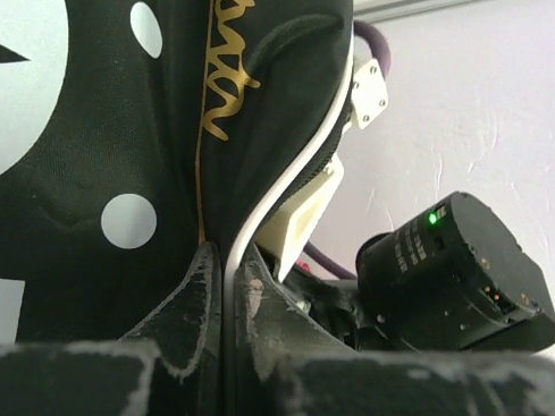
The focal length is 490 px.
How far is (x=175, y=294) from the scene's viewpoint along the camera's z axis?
0.330 feet

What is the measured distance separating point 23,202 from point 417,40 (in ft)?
2.56

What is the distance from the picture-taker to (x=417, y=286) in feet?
0.67

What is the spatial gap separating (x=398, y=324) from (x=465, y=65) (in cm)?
66.3

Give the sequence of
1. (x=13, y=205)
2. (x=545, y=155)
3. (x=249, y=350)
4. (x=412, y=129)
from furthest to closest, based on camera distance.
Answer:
(x=412, y=129) > (x=545, y=155) > (x=13, y=205) > (x=249, y=350)

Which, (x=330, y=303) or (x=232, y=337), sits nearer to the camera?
(x=232, y=337)

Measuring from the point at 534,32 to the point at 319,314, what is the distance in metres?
0.70

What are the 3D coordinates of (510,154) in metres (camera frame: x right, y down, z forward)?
(0.341, -0.079, 0.749)

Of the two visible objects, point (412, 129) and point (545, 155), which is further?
point (412, 129)

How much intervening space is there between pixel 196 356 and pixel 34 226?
7.4 cm

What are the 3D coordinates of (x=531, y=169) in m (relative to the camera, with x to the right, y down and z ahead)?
(0.367, -0.057, 0.740)

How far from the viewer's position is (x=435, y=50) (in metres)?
0.78

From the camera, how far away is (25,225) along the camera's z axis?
0.12 meters

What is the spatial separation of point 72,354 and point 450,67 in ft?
2.71

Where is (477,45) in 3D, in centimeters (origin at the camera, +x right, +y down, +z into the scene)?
(30.2, -24.8, 76.5)

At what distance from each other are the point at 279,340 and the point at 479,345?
0.16 m

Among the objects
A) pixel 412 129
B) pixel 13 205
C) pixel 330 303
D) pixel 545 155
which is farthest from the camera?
pixel 412 129

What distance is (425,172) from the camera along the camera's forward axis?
789mm

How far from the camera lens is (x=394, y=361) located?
34mm

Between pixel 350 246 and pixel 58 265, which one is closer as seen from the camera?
pixel 58 265

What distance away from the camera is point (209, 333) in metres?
0.08

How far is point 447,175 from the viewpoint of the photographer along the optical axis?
2.547 feet

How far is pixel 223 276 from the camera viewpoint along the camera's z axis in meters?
0.11
